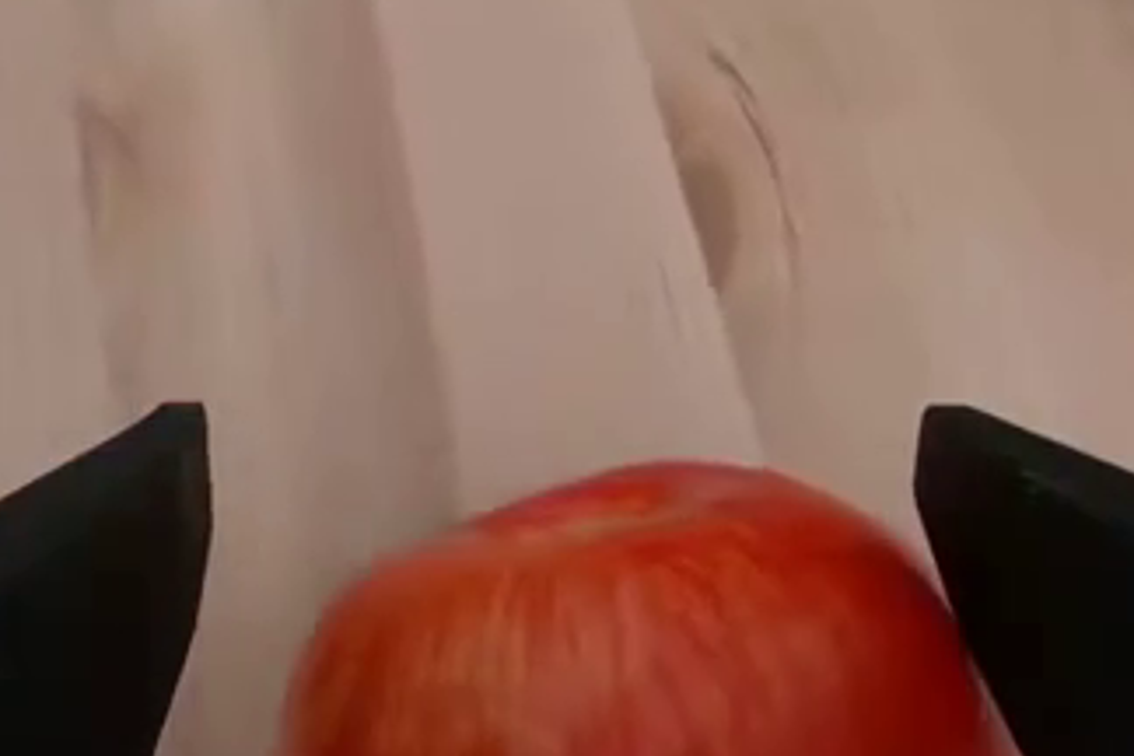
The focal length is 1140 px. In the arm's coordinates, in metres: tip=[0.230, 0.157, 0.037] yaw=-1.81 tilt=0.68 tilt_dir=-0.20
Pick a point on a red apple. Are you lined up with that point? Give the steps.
Red apple: at (659, 663)
Spot straight below the gripper: (561, 508)
Gap right in the image ~ 0.005 m
Gap up in the image ~ -0.019 m
Image right, in the arm's axes = (cos(yaw), sin(yaw)) = (cos(-1.81), sin(-1.81)) = (-0.237, -0.972)
Image up, in the arm's axes = (-sin(yaw), cos(yaw)) = (0.972, -0.237)
Move = gap right * image right + gap up * image up = 0.005 * (-0.237, -0.972) + (-0.019) * (0.972, -0.237) = (-0.020, 0.000) m
New position = tip + move = (0.230, 0.157) + (-0.020, 0.000) = (0.210, 0.157) m
Distance to move = sqrt((-0.020)**2 + 0.000**2) = 0.02000 m
Lined up (within 0.02 m)? 0.02000 >= 0.02, so no
